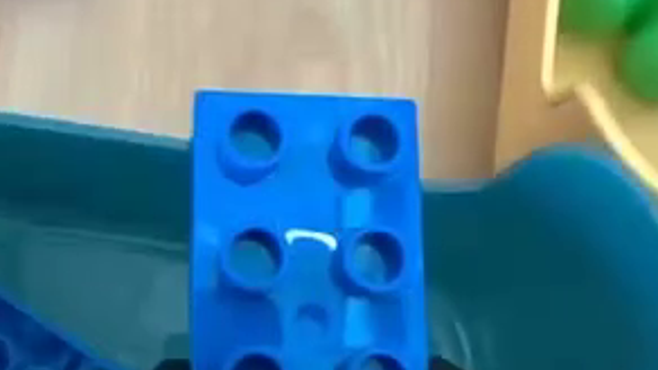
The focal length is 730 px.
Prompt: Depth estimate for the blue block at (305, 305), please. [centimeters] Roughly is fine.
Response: approximately 9 centimeters

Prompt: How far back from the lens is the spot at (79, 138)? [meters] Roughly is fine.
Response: approximately 0.16 meters

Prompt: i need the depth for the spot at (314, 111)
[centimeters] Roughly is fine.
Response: approximately 10 centimeters

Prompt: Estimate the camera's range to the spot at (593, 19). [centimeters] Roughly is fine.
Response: approximately 24 centimeters

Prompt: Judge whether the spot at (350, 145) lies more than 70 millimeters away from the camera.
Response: yes

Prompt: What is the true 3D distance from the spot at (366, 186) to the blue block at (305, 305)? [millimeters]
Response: approximately 18 millimeters

